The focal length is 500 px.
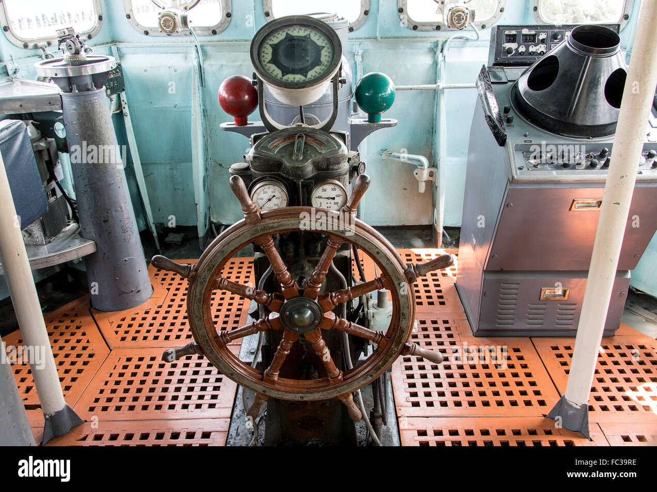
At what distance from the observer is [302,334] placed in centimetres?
147

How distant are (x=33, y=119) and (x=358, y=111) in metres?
1.72

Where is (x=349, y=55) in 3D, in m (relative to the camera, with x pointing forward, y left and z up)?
(3.37, -0.14, 1.29)

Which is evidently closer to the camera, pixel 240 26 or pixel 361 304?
pixel 361 304

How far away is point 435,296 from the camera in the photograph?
2.73 meters

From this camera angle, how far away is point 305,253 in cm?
164

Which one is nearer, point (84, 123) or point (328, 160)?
point (328, 160)

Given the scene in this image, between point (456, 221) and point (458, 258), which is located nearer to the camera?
point (458, 258)

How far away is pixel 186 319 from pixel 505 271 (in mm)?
1577

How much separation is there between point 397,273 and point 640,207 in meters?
1.30

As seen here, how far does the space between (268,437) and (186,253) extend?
6.64 ft

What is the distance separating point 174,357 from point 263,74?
35.5 inches

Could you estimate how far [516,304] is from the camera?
234 centimetres

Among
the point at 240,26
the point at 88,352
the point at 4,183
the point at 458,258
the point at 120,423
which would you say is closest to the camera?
the point at 4,183

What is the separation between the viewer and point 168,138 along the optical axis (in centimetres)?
359

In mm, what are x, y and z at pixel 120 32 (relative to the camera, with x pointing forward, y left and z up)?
(3393, 1421, 1465)

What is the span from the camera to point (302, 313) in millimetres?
1343

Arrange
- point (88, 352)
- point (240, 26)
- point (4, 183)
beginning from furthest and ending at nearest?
point (240, 26), point (88, 352), point (4, 183)

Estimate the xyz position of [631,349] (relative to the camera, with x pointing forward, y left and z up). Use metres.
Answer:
(2.30, -1.40, -0.48)

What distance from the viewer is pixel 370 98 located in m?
1.95

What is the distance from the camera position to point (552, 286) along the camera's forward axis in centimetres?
229

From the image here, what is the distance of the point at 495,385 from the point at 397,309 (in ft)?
3.22

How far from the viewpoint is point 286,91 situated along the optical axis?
156cm
